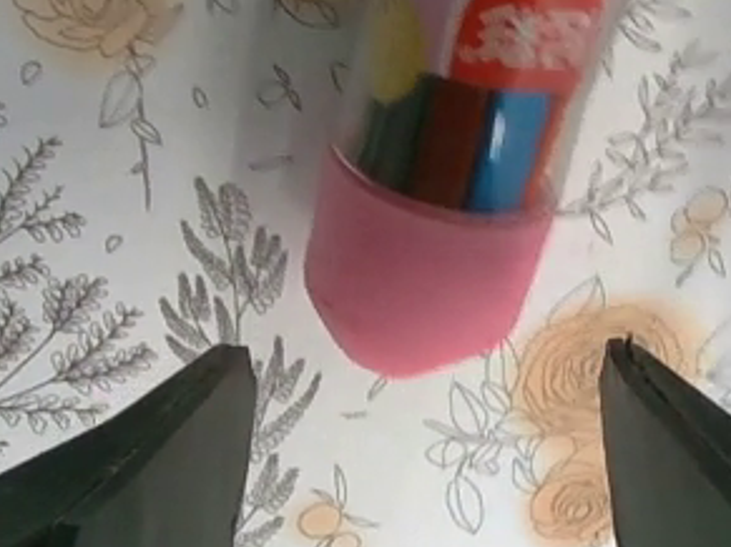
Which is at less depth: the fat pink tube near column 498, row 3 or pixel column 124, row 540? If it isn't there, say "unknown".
Pixel column 124, row 540
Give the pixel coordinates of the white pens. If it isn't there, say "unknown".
unknown
